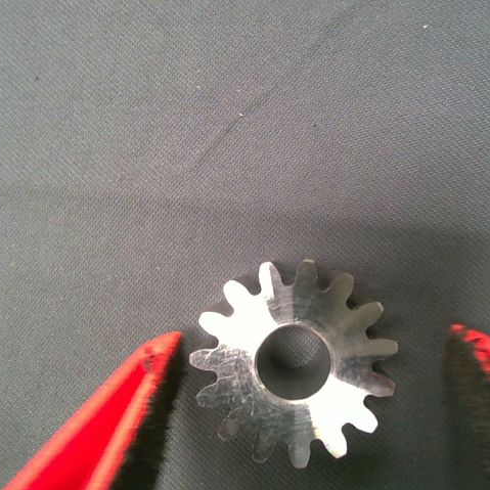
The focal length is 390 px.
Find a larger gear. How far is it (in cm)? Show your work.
Pixel: (315, 416)
Edges: (282, 440), (308, 260)
Span in the image = √((308 − 282)² + (440 − 260)²) = 182 px
Actual span ≈ 4.1 cm
Distance = focal length × actual span / span in the image = 390 × 4.1 / 182 = 8.8 cm
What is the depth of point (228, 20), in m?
0.105
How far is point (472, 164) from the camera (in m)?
0.103
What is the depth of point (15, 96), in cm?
10.5
